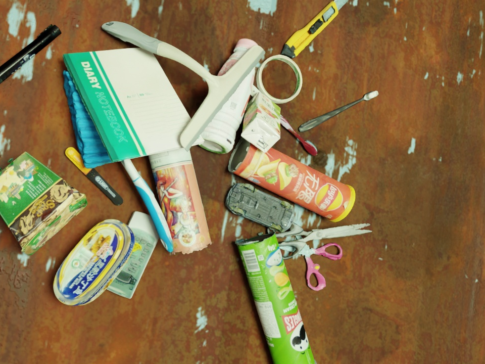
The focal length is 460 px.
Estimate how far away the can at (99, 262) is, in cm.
70.7
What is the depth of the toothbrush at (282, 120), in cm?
83.3
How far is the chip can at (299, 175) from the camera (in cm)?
80.0
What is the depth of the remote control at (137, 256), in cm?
74.9
